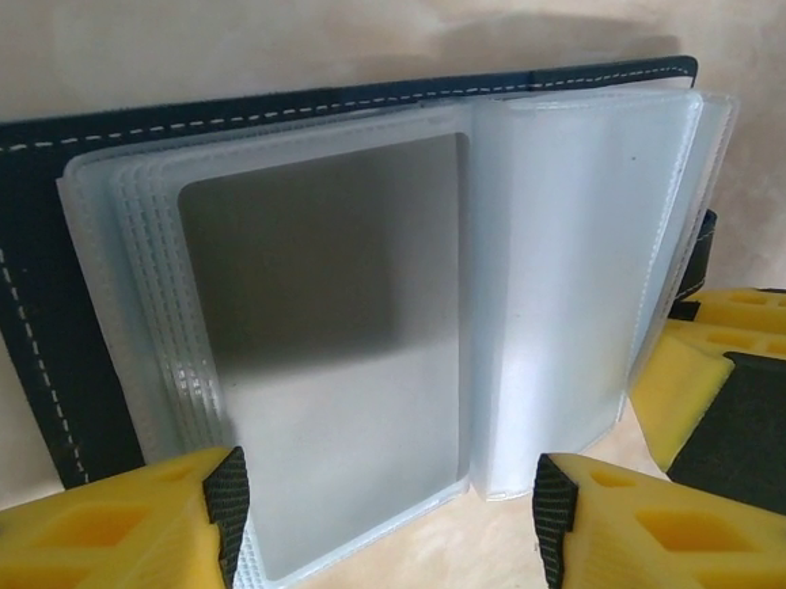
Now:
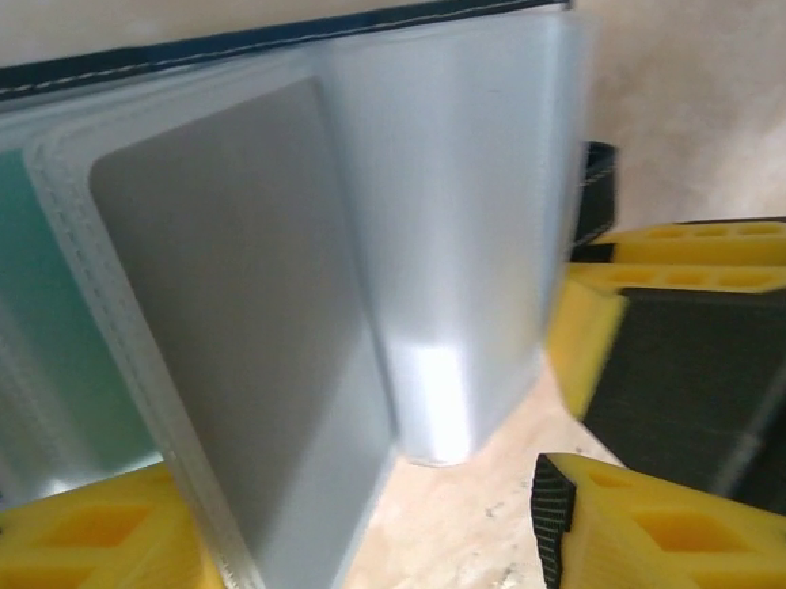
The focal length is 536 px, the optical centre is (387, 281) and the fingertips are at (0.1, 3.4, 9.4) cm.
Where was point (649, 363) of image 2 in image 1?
[745, 427]
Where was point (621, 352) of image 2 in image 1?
[719, 412]
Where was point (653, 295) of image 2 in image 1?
[761, 362]
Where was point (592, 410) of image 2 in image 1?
[678, 463]
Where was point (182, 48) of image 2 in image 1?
[368, 91]
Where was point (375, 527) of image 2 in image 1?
[437, 550]
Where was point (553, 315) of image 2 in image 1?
[643, 365]
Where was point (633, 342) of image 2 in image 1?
[735, 405]
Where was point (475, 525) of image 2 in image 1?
[522, 558]
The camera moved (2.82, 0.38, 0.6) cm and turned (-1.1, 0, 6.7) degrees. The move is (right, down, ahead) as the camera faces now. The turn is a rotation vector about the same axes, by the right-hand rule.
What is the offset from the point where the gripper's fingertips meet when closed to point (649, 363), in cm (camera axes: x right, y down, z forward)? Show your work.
Match in image 1: (745, 427)
Lens distortion: small
With the camera's turn undone = (745, 427) rotated by (1.1, 0, -6.7) degrees = (757, 374)
Shift in x = 757 - 649 = 108 px
Pixels from centre = 757 - 387 = 370 px
Depth = (focal length * move right - pixels from centre * move ahead) / shift = (536 * 2.82 - 370 * 0.6) / 108 = (1511.52 - 222) / 108 = 1289.52 / 108 = 11.9 cm
Right of the camera = (x - centre x) * depth / focal length = (649 - 387) * 11.9 / 536 = 5.8 cm
Down from the camera = (y - centre y) * depth / focal length = (363 - 281) * 11.9 / 536 = 1.8 cm
Offset = (right, down, depth) - fingertips = (5.8, 1.8, 11.9) - (0.1, 3.4, 9.4) = (5.7, -1.6, 2.5) cm
Between the fingers? no
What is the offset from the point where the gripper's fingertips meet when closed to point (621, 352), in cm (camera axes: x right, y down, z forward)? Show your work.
Match in image 1: (719, 412)
Lens distortion: small
With the camera's turn undone = (719, 412) rotated by (1.1, 0, -6.7) degrees = (730, 362)
Shift in x = 730 - 621 = 109 px
Pixels from centre = 730 - 387 = 343 px
Depth = (focal length * move right - pixels from centre * move ahead) / shift = (536 * 2.82 - 343 * 0.6) / 109 = (1511.52 - 205.8) / 109 = 1305.72 / 109 = 12.0 cm
Right of the camera = (x - centre x) * depth / focal length = (621 - 387) * 12.0 / 536 = 5.2 cm
Down from the camera = (y - centre y) * depth / focal length = (352 - 281) * 12.0 / 536 = 1.6 cm
Offset = (right, down, depth) - fingertips = (5.2, 1.6, 12.0) - (0.1, 3.4, 9.4) = (5.1, -1.8, 2.6) cm
Between the fingers? no
